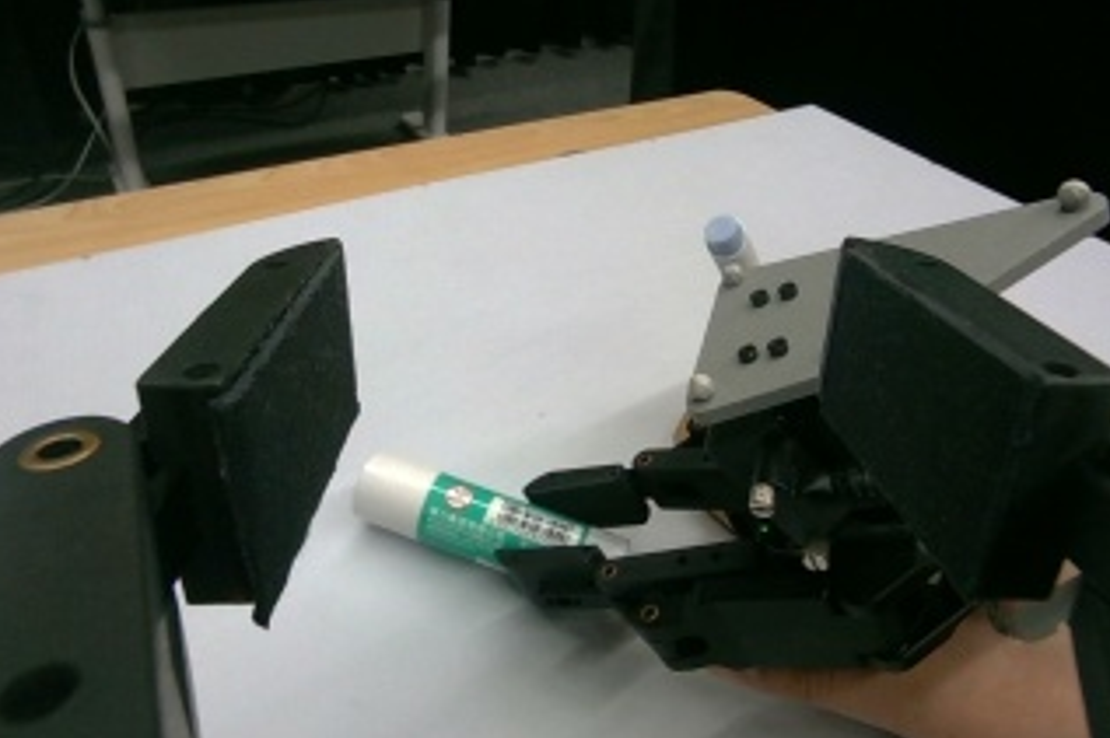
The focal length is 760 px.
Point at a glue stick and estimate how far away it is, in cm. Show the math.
Pixel: (435, 508)
Endpoints: (474, 563), (500, 494)
Apparent span = sqrt((500 - 474)**2 + (563 - 494)**2) = 74 px
True span ~ 2.5 cm
Distance from the camera = focal length * true span / apparent span = 760 * 2.5 / 74 = 25.7 cm
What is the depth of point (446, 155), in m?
0.578
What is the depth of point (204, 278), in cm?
39.7
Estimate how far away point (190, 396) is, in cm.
7.4
